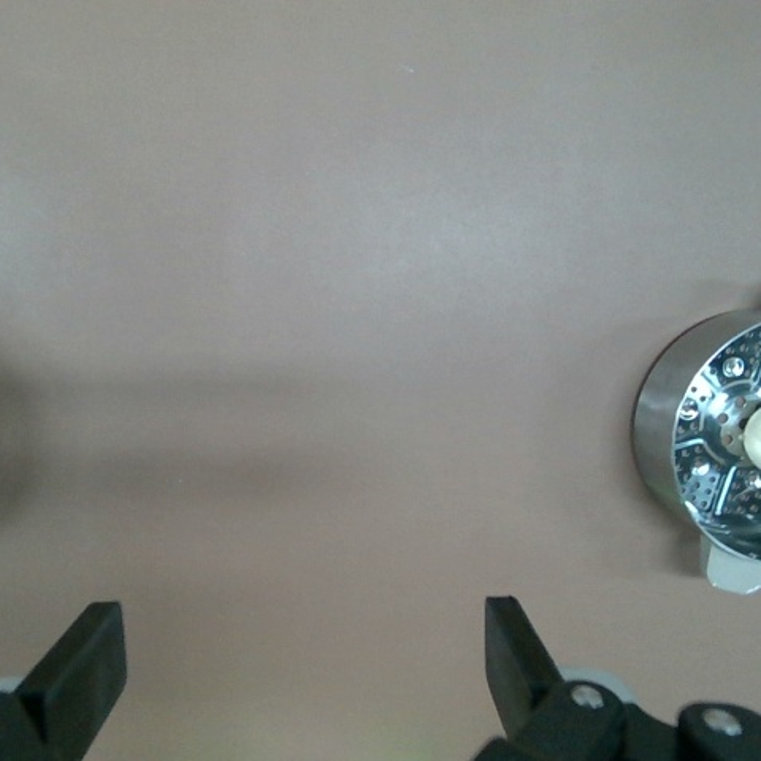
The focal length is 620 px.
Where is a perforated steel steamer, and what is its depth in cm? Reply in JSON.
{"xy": [741, 368], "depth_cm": 61.8}
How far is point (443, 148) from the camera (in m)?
0.587
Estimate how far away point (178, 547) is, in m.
0.647
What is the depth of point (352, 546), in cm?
64.6
